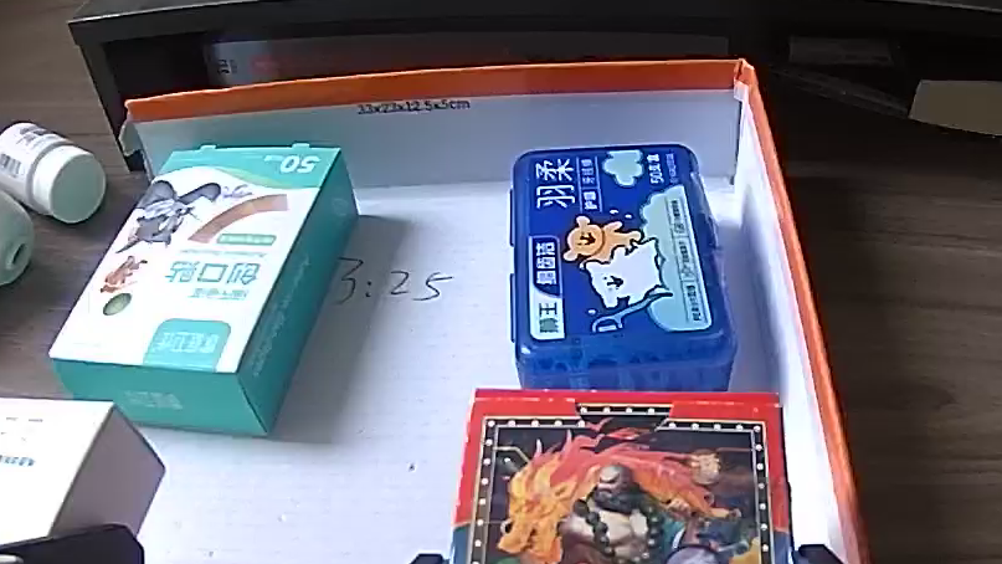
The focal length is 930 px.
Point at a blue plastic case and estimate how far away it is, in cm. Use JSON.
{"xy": [620, 300], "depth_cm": 24.9}
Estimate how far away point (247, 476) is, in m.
0.251
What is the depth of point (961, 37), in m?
0.318
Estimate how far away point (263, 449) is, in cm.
25.8
